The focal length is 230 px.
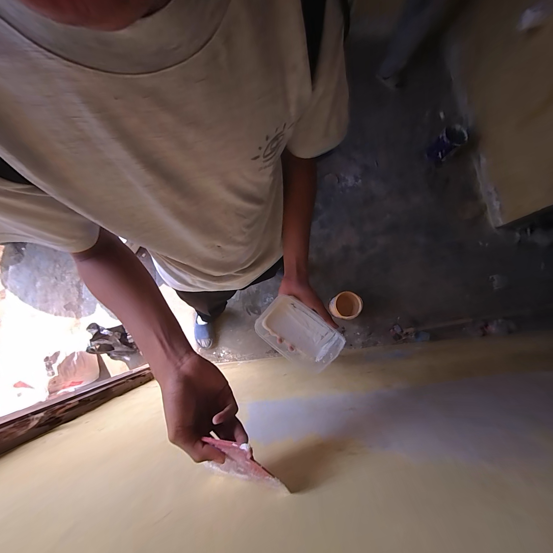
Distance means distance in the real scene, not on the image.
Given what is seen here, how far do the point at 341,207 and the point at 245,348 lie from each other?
3.589 ft

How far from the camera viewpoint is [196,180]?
0.26m

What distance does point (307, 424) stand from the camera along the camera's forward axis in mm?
474

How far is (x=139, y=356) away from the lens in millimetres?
1361

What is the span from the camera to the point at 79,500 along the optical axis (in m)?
0.31

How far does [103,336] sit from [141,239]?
120.6 centimetres

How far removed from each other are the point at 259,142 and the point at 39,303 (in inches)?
71.88

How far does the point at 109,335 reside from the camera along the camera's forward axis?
1.23 meters

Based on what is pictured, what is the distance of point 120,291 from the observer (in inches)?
13.86

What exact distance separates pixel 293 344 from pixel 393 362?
2.126 ft

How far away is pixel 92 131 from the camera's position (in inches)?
6.93

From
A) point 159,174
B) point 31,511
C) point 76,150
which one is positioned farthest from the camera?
point 31,511

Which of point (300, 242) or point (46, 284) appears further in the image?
point (46, 284)

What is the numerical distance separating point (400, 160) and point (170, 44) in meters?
1.87

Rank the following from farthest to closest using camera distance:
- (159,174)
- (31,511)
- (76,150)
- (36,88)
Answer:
(31,511), (159,174), (76,150), (36,88)

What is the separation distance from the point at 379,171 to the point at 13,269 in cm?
241.6

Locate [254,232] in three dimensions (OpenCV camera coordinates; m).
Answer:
(-0.040, -0.082, 0.431)

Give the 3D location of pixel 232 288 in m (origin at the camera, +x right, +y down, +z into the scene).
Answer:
(-0.108, 0.029, 0.574)

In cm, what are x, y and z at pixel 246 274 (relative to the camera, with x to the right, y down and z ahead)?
(-6.5, -0.5, 49.7)

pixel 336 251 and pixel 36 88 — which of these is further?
pixel 336 251

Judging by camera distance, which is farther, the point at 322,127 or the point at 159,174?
the point at 322,127

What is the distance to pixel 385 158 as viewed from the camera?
5.407ft

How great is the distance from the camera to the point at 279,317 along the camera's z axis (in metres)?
0.52
